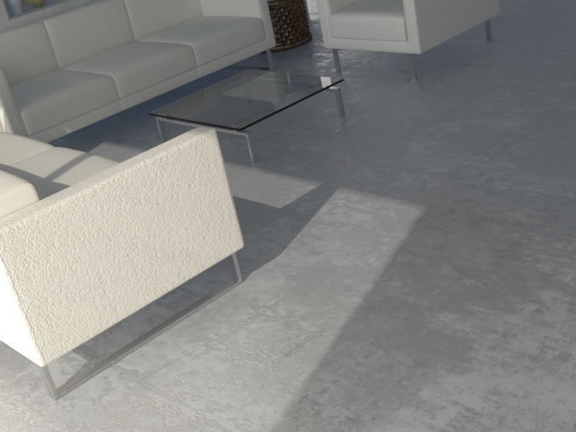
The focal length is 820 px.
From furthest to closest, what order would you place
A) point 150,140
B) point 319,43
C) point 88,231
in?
point 319,43
point 150,140
point 88,231

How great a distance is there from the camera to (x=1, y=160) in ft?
11.6

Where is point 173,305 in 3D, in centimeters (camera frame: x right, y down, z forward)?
(-40, 31, 288)

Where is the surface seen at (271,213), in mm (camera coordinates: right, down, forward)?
(-69, -11, 3415)

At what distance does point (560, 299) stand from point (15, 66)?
3.57m

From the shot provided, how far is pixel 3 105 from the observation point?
4220mm

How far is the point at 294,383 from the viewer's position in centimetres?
233

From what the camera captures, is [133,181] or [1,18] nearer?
[133,181]

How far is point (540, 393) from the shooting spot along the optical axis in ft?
6.83

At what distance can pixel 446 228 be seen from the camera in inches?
118

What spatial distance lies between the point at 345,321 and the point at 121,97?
2.58 m

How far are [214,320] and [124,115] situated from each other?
2750 mm

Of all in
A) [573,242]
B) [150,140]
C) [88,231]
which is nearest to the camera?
[88,231]

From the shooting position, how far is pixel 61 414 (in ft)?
7.95

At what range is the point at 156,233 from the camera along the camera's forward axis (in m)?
2.57

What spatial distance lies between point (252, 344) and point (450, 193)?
1.14 m

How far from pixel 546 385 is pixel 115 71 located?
10.8 ft

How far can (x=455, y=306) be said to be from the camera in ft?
8.27

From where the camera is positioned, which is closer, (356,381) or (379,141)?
(356,381)

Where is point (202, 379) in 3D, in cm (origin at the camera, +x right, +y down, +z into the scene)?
(-26, 49, 244)

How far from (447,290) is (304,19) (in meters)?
3.72

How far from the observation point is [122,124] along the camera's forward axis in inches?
197

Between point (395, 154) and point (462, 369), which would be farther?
point (395, 154)
